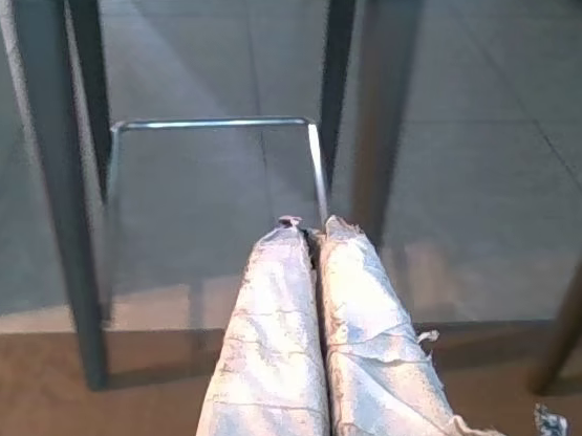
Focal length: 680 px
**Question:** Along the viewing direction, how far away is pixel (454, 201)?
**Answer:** 1.31 meters.

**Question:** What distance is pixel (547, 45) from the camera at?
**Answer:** 1.87 meters.

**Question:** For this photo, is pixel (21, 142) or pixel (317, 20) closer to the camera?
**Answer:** Pixel (21, 142).

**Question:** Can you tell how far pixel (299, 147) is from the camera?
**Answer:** 1.44 meters.

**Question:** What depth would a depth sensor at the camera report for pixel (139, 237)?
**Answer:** 1.18 meters.

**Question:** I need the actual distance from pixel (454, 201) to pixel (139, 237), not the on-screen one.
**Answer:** 0.59 meters.

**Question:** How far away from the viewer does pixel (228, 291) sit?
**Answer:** 1.08 meters.

